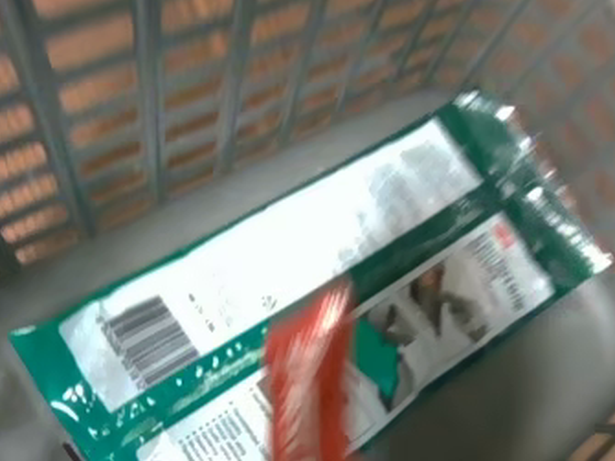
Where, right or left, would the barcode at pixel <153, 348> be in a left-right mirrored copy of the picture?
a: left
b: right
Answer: b
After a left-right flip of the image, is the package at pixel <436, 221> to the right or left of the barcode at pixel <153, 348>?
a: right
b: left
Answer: b
